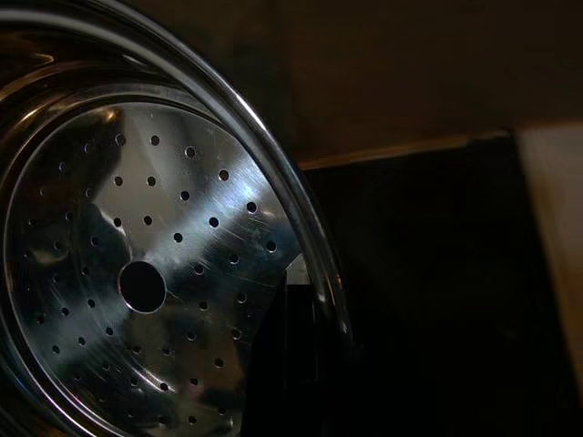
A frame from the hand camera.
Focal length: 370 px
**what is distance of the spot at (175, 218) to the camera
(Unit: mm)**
162 mm.

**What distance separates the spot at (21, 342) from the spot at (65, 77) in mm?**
~138 mm

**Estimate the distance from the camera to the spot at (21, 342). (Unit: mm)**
About 187 mm.

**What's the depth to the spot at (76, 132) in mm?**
Roughly 168 mm.

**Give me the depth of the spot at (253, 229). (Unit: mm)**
155 mm from the camera.

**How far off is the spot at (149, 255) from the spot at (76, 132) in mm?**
Somewhere around 67 mm.

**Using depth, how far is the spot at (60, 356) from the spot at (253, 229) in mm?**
Straight line: 129 mm.

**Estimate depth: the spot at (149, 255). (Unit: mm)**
The camera is 169 mm from the spot at (149, 255).

